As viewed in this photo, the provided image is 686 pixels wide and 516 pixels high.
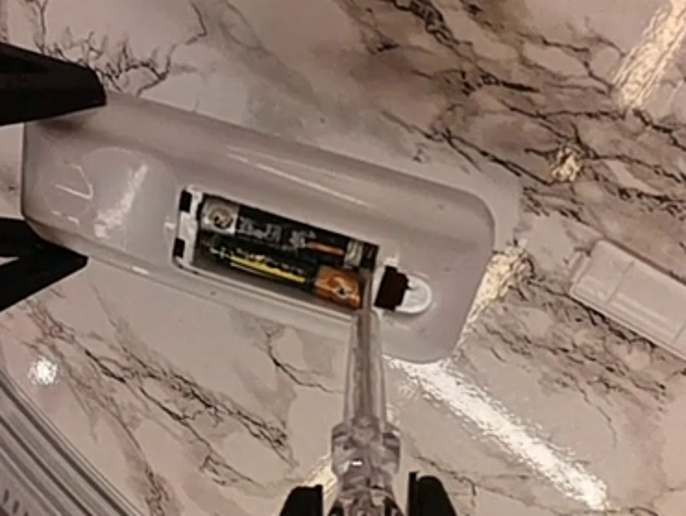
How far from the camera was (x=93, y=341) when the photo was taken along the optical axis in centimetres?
32.6

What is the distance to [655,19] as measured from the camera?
0.19 meters

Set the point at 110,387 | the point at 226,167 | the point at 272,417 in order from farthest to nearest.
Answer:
the point at 110,387
the point at 272,417
the point at 226,167

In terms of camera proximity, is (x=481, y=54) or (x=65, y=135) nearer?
(x=65, y=135)

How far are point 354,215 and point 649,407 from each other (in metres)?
0.15

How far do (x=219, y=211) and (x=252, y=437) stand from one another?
0.565 ft

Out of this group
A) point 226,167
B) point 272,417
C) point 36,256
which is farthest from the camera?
point 272,417

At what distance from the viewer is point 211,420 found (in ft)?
1.00

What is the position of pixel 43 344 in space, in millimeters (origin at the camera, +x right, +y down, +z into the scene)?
(-175, 54, 345)

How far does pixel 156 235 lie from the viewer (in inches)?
6.35

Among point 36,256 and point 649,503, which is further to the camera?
point 649,503

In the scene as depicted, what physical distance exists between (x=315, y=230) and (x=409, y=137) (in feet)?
0.31

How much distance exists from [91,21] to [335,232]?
208 mm

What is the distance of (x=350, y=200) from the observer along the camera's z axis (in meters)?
0.15

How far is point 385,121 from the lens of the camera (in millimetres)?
238

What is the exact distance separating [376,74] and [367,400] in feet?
0.51

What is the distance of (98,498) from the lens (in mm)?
357

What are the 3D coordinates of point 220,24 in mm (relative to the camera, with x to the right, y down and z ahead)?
(-52, -98, 255)

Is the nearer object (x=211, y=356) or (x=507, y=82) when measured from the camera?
(x=507, y=82)

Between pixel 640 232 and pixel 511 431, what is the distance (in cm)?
9.5

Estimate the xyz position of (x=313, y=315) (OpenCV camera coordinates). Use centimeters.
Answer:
(-0.8, 1.5, 16.4)

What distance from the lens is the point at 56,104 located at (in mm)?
143

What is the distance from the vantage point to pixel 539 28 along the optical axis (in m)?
0.21
